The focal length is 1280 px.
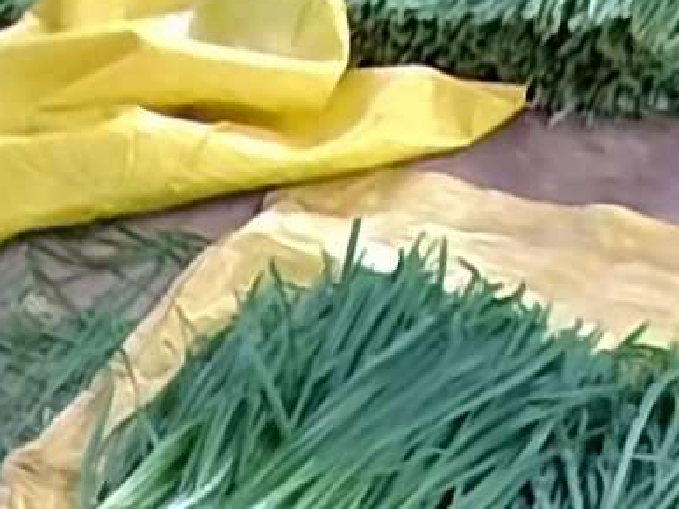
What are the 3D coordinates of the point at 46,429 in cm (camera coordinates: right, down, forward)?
(-24.3, 14.4, 104.1)

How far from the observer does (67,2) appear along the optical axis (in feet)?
5.04

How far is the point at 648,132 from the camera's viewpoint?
1.39 m

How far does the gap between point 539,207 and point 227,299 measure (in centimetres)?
32.9

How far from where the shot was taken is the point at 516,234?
1.23m

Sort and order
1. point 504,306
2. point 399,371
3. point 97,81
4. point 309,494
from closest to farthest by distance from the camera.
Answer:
point 309,494 < point 399,371 < point 504,306 < point 97,81

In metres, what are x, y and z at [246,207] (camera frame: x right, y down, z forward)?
(-0.092, -0.046, 1.267)

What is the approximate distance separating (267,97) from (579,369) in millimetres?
499

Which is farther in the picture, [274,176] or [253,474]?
[274,176]

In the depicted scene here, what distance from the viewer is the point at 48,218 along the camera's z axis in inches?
48.82

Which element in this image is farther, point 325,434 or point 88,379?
point 88,379

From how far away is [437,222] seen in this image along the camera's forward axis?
4.076 ft

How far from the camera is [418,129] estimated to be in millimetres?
1327

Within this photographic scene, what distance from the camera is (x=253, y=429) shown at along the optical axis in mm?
876

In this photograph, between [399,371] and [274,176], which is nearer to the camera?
[399,371]

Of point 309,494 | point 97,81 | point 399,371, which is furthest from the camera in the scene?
point 97,81

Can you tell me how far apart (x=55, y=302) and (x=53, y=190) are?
11.4cm

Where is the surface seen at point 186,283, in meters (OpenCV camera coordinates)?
(-0.139, 0.026, 1.161)

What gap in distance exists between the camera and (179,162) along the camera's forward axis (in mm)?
1225

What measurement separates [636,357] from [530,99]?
0.46 m

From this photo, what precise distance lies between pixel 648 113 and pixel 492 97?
177 millimetres

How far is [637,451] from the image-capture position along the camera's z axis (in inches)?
33.18

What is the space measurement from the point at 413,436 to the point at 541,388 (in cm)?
12.7
